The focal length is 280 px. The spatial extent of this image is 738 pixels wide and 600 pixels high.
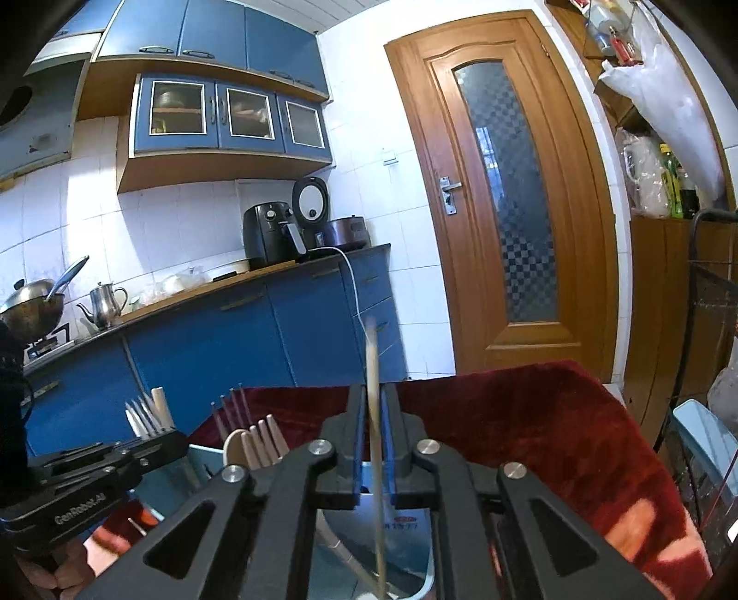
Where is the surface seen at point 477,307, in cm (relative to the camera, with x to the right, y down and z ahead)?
(51.1, -6.1, 127.6)

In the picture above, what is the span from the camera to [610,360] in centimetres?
98.2

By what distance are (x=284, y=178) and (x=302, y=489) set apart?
1.716 m

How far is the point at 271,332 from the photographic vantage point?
0.845 meters

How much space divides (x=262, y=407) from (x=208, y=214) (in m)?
1.110

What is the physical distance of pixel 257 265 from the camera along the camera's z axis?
1.088 meters

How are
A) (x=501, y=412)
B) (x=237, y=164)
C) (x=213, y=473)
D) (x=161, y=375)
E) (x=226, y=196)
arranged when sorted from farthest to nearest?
(x=226, y=196) → (x=237, y=164) → (x=161, y=375) → (x=501, y=412) → (x=213, y=473)

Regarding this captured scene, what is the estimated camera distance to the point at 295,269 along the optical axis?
933 millimetres

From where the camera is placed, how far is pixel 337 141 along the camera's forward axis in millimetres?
1360

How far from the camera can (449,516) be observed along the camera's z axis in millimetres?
52

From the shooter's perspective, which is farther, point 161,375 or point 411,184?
point 411,184

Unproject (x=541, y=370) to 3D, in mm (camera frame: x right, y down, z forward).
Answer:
(236, 69, 335)

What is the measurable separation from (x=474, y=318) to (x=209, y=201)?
1399 mm

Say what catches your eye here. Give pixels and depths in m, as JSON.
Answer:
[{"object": "long pale wooden chopstick", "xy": [375, 416], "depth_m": 0.109}, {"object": "caddy", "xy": [202, 454], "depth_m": 0.156}]

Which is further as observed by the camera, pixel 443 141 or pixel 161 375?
pixel 443 141

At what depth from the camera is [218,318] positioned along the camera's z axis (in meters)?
0.688

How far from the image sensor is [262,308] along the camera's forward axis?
32.17 inches

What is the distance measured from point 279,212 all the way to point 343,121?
73.4 cm
